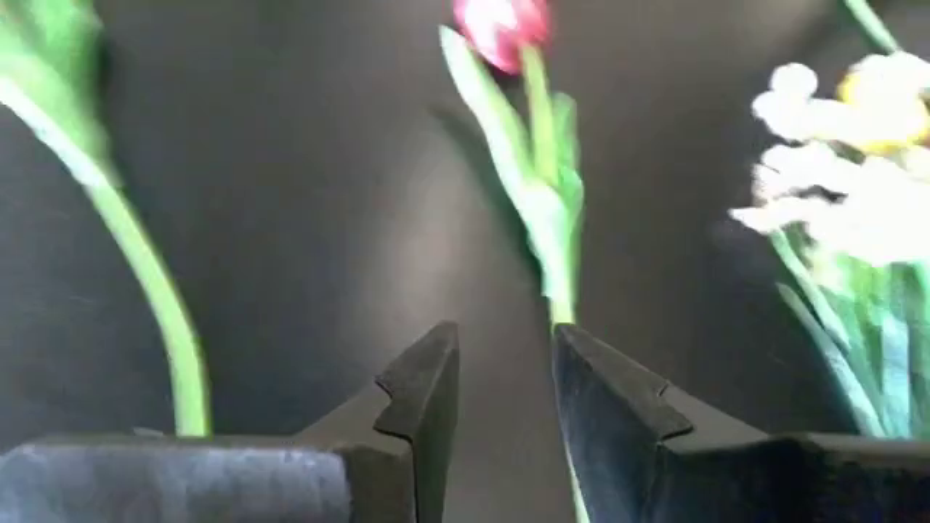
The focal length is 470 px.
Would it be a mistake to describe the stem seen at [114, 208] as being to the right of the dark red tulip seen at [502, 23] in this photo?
Yes
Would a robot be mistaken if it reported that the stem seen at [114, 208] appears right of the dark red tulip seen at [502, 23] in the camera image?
Yes
